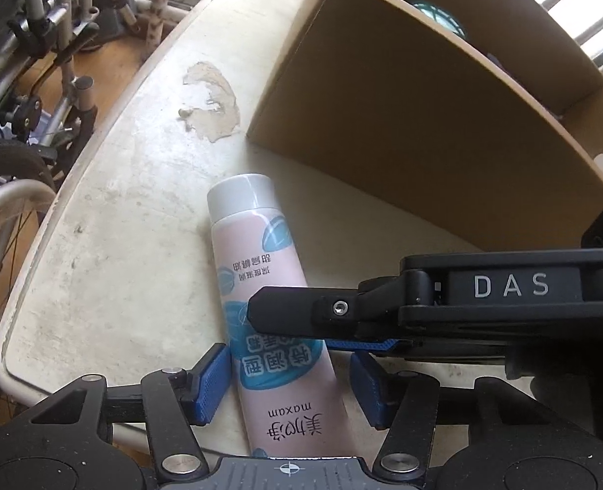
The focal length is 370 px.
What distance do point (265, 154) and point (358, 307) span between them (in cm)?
11.9

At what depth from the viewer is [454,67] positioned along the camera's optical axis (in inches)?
4.55

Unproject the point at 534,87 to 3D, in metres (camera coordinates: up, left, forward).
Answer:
(0.186, -0.265, 0.332)

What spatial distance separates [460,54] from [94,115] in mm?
584

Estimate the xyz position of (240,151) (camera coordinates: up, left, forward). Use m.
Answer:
(0.048, 0.031, 0.183)

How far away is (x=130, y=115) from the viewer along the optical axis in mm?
166

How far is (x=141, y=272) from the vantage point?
5.71 inches

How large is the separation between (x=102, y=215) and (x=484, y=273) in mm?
147

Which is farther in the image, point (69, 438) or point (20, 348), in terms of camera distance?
point (20, 348)

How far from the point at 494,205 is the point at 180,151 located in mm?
167

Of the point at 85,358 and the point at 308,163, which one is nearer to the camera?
the point at 85,358

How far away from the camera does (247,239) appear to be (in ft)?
0.449

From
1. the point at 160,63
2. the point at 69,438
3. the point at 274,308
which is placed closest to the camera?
the point at 69,438

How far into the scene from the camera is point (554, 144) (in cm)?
12.9

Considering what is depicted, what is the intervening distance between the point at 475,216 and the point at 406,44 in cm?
11.9

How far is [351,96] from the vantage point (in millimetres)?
143

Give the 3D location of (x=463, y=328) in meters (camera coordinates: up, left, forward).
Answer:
(-0.017, -0.034, 0.071)

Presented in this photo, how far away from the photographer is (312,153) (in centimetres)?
18.4

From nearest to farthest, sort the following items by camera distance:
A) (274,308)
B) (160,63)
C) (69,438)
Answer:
(69,438), (274,308), (160,63)

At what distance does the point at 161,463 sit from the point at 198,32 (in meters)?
0.231

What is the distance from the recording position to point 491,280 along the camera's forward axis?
0.229 feet

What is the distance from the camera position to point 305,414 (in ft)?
0.380
